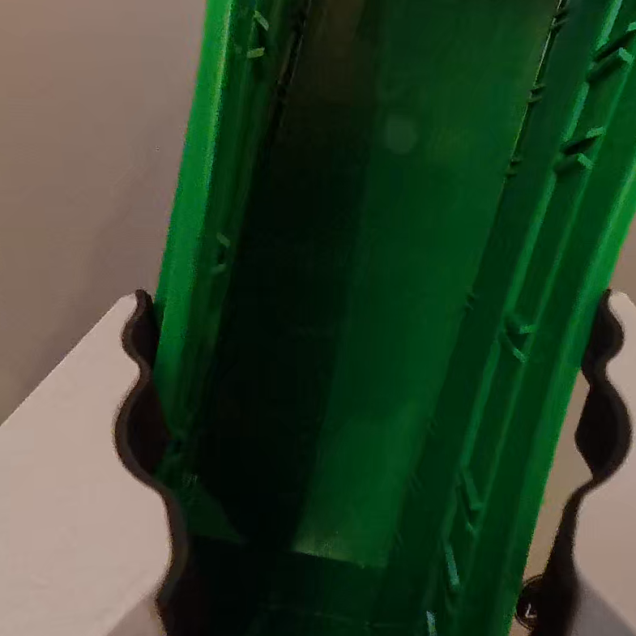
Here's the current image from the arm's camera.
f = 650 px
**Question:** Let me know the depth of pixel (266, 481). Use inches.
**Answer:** Approx. 9.1 inches.

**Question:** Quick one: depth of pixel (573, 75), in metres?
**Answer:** Approx. 0.178 metres.

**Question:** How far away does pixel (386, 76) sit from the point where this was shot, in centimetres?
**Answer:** Approx. 21.0 centimetres.

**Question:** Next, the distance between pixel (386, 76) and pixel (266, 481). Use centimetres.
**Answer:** Approx. 14.1 centimetres.

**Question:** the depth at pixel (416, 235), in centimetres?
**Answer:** Approx. 21.8 centimetres.

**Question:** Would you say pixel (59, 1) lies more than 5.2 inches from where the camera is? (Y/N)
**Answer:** Y.

